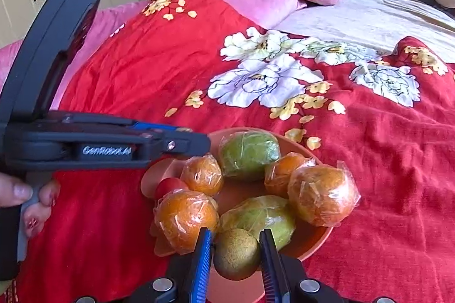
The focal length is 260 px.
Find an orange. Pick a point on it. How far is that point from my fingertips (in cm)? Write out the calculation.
Where the fingertips would meet: pixel (237, 244), depth ≈ 12.9 cm
Orange: pixel (183, 212), depth ≈ 15.5 cm
Forward = object depth - fingertip depth = 15.5 - 12.9 = 2.6 cm
Right of the fingertips ≈ -3.3 cm
Down from the fingertips ≈ -1.3 cm
Total distance = √(forward² + right² + down²) = √(2.6² + (-3.3)² + (-1.3)²) = 4.4 cm
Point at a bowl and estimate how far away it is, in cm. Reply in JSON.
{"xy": [229, 294], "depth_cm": 14.0}
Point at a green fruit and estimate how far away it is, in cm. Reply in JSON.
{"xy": [236, 259], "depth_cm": 10.4}
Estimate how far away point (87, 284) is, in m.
0.173
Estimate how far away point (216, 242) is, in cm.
11.4
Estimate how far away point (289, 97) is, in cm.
29.2
